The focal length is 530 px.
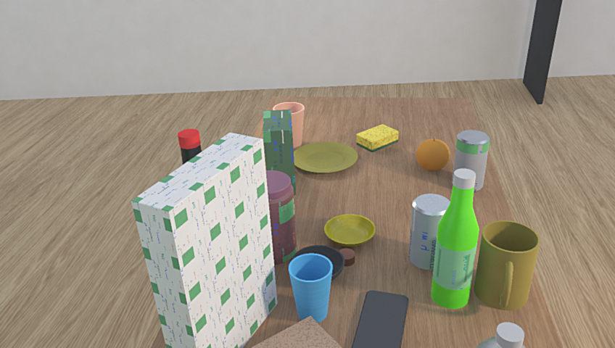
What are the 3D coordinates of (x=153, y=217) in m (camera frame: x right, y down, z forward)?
(-0.172, 0.049, 0.589)

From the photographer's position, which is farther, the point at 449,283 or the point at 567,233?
the point at 567,233

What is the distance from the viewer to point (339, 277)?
918mm

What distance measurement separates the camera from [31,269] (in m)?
2.144

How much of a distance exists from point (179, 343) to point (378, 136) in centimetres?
79.1

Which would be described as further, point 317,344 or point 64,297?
point 64,297

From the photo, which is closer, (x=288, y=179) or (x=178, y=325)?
(x=178, y=325)

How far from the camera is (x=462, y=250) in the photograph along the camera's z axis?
0.784 metres

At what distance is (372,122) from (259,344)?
85.3cm

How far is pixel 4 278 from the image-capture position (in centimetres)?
209.9

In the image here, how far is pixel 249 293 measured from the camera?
2.535ft

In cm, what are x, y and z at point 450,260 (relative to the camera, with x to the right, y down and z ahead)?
(21.5, 13.1, 79.8)

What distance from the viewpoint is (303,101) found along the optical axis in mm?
1635

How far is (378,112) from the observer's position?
1.539 meters

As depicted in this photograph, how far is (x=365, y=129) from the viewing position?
143.9 cm

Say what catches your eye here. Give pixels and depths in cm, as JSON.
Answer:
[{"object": "cup", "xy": [311, 291], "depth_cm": 78.3}, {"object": "cap", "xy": [348, 257], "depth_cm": 94.0}, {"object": "box", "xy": [279, 143], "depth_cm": 109.3}, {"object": "bottle", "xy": [456, 245], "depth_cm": 78.1}]

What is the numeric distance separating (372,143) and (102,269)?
53.56 inches

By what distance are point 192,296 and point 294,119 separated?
722mm
